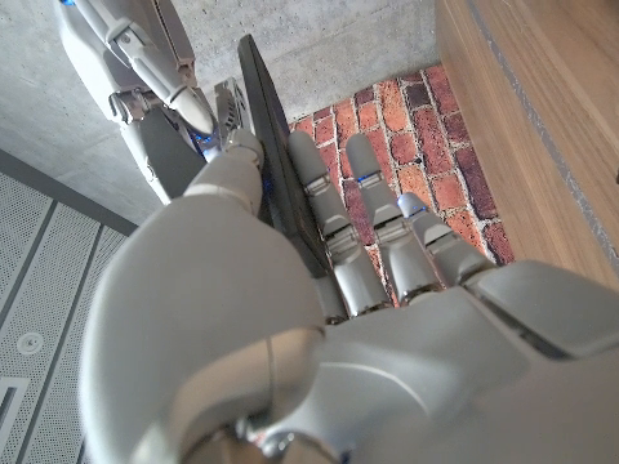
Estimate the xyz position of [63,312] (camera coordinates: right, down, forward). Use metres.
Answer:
(-0.971, 0.296, 1.165)

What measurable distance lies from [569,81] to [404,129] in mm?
495

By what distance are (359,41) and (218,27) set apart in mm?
379

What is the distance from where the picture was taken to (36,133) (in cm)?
105.2

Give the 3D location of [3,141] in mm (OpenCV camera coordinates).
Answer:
(-1098, -298, 1079)

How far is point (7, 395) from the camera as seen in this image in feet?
3.201

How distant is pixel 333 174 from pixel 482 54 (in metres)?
0.400

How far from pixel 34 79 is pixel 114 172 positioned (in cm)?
37.3

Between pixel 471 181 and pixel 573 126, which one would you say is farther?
pixel 471 181

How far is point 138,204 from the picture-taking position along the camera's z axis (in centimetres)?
138.9

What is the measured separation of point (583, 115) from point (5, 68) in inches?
52.22

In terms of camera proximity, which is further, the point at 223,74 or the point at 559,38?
the point at 223,74

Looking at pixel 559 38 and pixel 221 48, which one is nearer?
pixel 559 38

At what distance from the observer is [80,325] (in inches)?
47.37

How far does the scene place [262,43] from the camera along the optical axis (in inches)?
31.96

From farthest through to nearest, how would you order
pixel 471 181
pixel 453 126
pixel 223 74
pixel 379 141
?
pixel 223 74, pixel 379 141, pixel 453 126, pixel 471 181

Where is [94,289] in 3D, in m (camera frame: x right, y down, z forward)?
(-0.937, 0.233, 1.284)

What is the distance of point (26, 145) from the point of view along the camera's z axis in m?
1.094

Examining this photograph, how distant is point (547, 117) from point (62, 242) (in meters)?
1.582

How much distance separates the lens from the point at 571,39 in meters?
0.260

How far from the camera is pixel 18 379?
1010 millimetres

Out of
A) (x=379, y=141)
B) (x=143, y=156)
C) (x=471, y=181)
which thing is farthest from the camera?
(x=379, y=141)

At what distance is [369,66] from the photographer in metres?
0.856
